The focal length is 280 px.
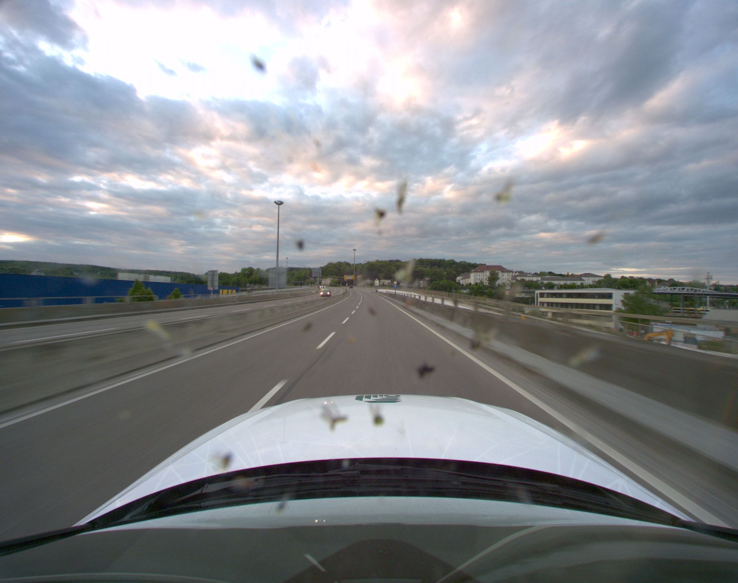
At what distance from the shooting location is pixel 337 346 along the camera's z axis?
7.65m

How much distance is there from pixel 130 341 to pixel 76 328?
25.5 feet

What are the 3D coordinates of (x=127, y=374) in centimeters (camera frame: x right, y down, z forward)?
(-473, 160, 530)

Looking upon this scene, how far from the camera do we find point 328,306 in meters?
28.1

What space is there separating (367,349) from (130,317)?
1609 centimetres

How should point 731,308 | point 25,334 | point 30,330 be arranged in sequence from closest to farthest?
point 25,334, point 30,330, point 731,308

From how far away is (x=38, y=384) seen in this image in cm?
435

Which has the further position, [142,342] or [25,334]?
[25,334]

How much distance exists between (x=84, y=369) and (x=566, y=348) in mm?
8817

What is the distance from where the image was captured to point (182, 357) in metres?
6.63

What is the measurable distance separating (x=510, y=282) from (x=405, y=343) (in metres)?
27.5

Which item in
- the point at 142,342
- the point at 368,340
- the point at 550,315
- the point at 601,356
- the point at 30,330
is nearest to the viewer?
the point at 601,356

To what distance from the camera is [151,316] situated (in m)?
16.3

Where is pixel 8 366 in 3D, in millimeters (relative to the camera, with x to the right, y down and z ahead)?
(-5569, 1151, 4202)

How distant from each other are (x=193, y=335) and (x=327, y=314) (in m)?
10.6

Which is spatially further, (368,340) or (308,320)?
(308,320)

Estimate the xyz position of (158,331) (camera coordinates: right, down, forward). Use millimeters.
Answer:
(-5592, 1069, 7160)

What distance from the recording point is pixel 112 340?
589 centimetres

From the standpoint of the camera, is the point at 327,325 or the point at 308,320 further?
the point at 308,320

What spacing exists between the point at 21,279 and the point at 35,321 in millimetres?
50985

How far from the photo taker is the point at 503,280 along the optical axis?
31.4m

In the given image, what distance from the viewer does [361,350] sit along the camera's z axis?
718 cm

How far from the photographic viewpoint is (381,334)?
9.76 metres
